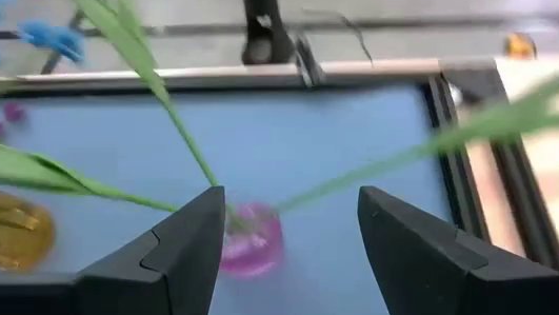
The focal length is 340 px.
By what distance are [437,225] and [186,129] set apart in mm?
375

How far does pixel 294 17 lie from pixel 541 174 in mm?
1608

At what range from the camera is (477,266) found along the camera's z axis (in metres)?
0.06

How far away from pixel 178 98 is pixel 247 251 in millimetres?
230

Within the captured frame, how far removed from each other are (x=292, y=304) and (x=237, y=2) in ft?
5.84

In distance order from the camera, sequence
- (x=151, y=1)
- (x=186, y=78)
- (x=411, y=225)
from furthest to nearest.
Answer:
(x=151, y=1) > (x=186, y=78) > (x=411, y=225)

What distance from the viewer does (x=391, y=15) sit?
1683mm

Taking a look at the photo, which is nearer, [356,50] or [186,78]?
[186,78]

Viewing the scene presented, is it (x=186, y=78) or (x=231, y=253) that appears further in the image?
(x=186, y=78)

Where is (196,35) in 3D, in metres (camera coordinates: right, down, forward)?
(-0.423, -0.621, 1.691)

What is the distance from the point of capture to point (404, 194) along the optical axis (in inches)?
13.78

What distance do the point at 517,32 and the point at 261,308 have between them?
5.964 feet

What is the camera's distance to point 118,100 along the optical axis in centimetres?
45.5

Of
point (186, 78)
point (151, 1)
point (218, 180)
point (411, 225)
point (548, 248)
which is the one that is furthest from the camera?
point (151, 1)

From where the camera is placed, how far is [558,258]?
0.971ft

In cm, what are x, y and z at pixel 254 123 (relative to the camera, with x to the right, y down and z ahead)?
(-3.1, -4.1, 41.3)

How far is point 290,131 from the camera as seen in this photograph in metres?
0.40

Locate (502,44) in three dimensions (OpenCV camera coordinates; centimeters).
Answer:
(100.5, -50.9, 153.5)

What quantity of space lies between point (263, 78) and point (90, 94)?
0.24 m

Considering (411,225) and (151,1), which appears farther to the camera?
(151,1)

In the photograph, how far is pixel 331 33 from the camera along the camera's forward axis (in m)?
1.66

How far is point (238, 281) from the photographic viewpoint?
0.33 meters

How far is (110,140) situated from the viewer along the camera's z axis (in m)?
0.42
